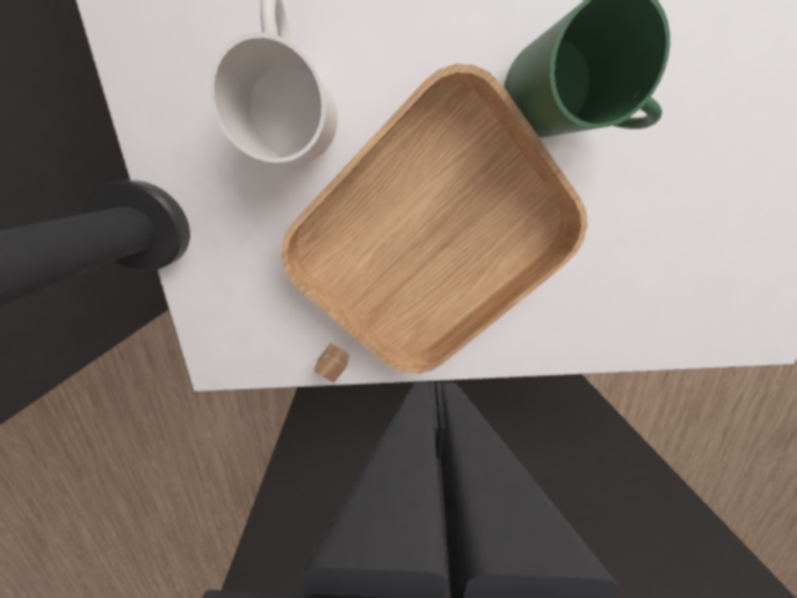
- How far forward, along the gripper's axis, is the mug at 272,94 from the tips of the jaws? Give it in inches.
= 11.1
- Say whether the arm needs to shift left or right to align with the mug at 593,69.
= right
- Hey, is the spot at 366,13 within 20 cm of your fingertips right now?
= No
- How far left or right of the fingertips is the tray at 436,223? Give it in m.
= right by 0.021
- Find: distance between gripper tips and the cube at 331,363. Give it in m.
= 0.300
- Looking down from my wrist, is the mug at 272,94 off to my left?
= Yes
